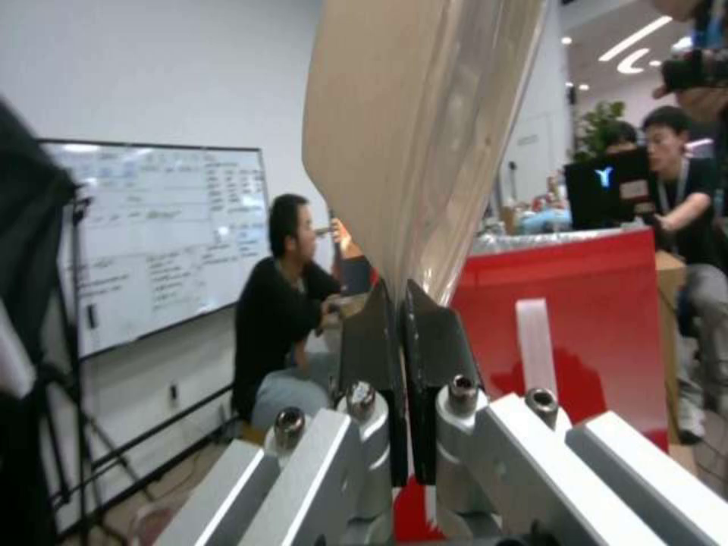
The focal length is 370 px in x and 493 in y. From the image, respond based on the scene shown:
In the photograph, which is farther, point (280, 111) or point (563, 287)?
point (280, 111)

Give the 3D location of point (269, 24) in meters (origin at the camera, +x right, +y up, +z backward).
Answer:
(-0.807, 1.642, -3.177)

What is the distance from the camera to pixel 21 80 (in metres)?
1.854

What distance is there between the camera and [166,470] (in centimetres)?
243.1

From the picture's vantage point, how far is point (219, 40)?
2.778 metres

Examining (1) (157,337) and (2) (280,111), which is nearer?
(1) (157,337)

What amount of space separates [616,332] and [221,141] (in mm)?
2872

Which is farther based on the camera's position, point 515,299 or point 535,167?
point 535,167

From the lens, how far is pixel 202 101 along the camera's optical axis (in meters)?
2.640

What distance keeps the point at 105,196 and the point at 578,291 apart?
2.387 meters

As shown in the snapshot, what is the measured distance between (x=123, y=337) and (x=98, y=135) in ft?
2.902

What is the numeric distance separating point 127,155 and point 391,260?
8.161ft

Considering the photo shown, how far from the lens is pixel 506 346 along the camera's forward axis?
12.98 inches

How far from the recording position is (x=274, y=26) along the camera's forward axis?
3225 millimetres

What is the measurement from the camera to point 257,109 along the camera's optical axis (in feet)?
9.936

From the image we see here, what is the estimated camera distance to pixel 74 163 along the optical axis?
1.930 m

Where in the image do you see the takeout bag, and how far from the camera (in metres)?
[577,318], 0.302 metres

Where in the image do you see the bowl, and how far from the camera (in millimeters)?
[409, 129], 134 millimeters

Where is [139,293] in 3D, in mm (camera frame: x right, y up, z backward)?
(-1306, -74, -2149)
